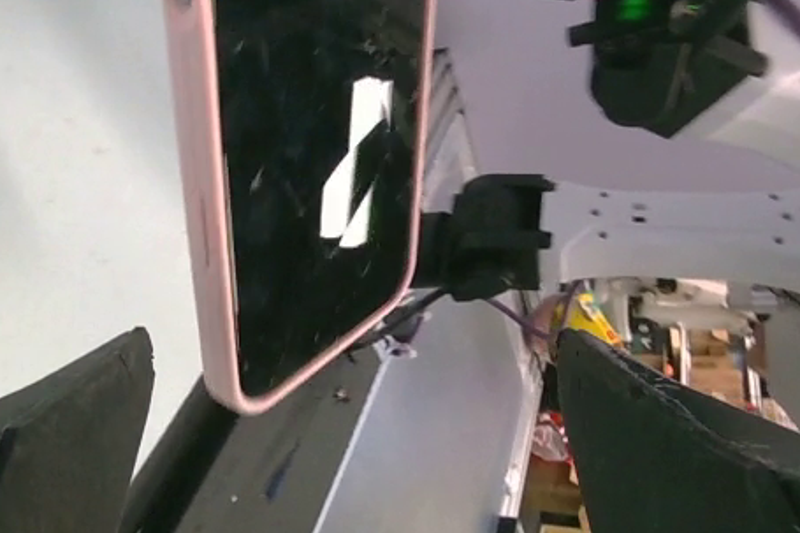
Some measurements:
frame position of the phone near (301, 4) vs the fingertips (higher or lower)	higher
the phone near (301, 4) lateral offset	1.0 centimetres left
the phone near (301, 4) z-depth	14.3 centimetres
